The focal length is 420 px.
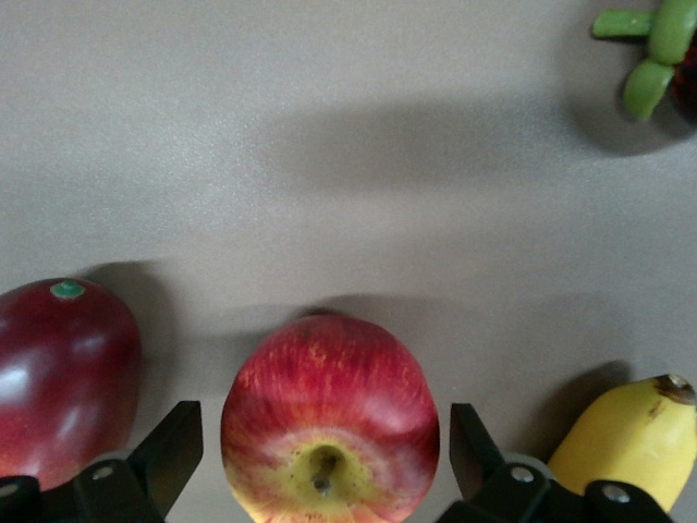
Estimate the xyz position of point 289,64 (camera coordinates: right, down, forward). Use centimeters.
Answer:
(-2.3, -7.5, 15.6)

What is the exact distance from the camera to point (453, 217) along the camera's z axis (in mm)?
168

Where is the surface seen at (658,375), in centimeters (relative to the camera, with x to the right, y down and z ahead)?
(12.4, 4.4, 17.0)

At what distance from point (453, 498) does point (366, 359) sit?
0.400 ft

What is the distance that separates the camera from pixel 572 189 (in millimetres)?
164

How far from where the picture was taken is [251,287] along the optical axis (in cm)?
17.7

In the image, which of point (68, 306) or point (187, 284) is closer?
point (68, 306)

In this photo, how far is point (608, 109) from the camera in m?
0.157

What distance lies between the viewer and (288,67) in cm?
15.6

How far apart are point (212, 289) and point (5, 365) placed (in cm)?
7.2

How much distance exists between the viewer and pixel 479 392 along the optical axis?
0.616ft

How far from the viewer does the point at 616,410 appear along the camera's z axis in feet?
0.544

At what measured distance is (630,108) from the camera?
0.487 ft

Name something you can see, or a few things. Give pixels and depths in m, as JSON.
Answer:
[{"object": "curved yellow banana", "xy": [631, 441], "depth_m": 0.157}, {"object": "oblong dark-red mango", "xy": [61, 381], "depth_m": 0.136}, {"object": "small round red-and-yellow apple", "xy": [330, 420], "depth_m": 0.118}]

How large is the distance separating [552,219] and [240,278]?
12.9cm

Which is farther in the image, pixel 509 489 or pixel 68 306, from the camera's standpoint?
pixel 68 306

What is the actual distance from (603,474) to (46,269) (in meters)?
0.239
